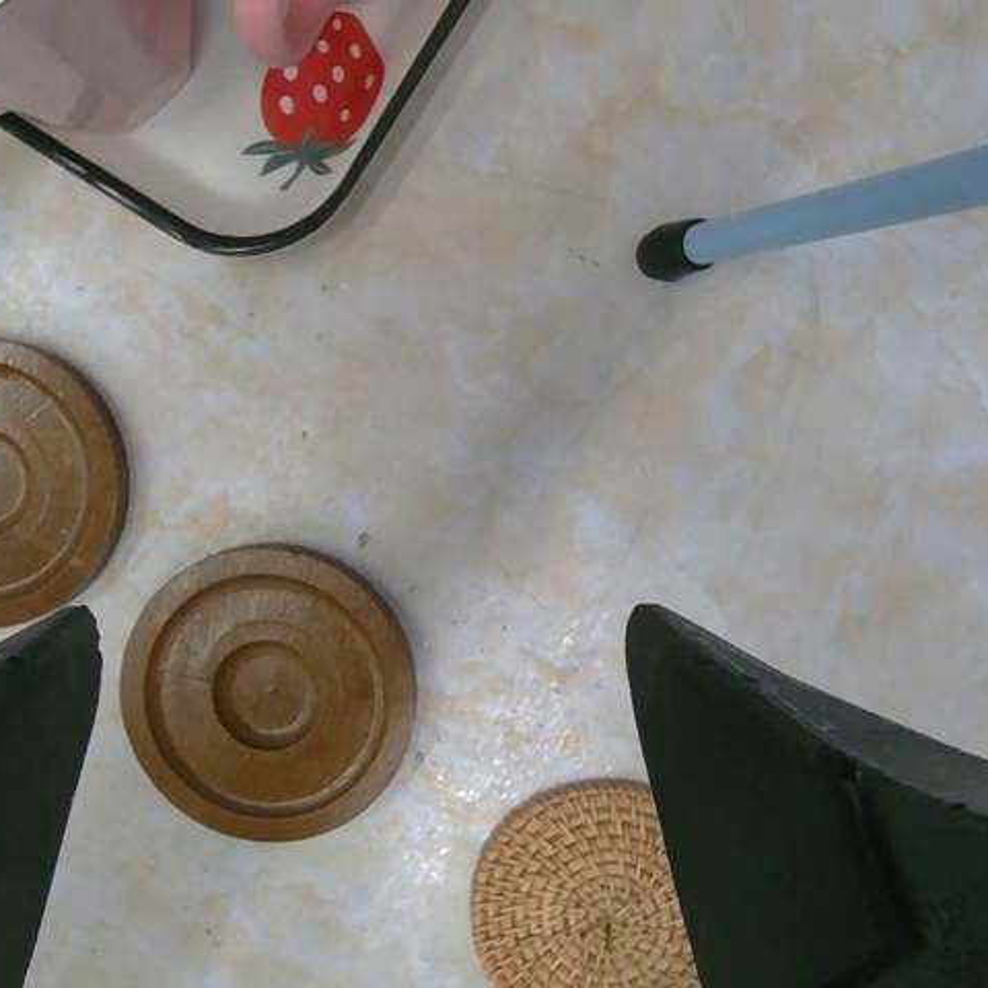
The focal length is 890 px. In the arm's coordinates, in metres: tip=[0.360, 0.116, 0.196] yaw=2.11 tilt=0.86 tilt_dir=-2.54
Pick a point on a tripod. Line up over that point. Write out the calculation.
Tripod: pixel (954, 186)
Where the gripper would land: (406, 552)
Gap right in the image ≈ 0.128 m
Gap up in the image ≈ 0.091 m
Image right, in the arm's axes = (cos(yaw), sin(yaw)) = (cos(2.11), sin(2.11)) = (-0.513, 0.858)
Image up, in the arm's axes = (-sin(yaw), cos(yaw)) = (-0.858, -0.513)
Move = gap right × image right + gap up × image up = 0.128 × (-0.513, 0.858) + 0.091 × (-0.858, -0.513) = (-0.144, 0.063) m
Goal = tip + move = (0.360, 0.116) + (-0.144, 0.063) = (0.216, 0.179) m
Length of the move = √((-0.144)² + 0.063²) = 0.157 m
Lined up before the move (within 0.02 m)? 0.157 ≥ 0.02, so no
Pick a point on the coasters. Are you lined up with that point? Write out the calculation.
Coasters: pixel (268, 690)
Where the gripper would land: (406, 552)
Gap right in the image ≈ -0.051 m
Gap up in the image ≈ -0.051 m
Image right, in the arm's axes = (cos(yaw), sin(yaw)) = (cos(2.11), sin(2.11)) = (-0.513, 0.858)
Image up, in the arm's axes = (-sin(yaw), cos(yaw)) = (-0.858, -0.513)
Move = gap right × image right + gap up × image up = -0.051 × (-0.513, 0.858) + (-0.051) × (-0.858, -0.513) = (0.070, -0.018) m
Goal = tip + move = (0.360, 0.116) + (0.070, -0.018) = (0.430, 0.098) m
Length of the move = √(0.070² + (-0.018)²) = 0.072 m
Lined up (within 0.02 m)? 0.072 ≥ 0.02, so no
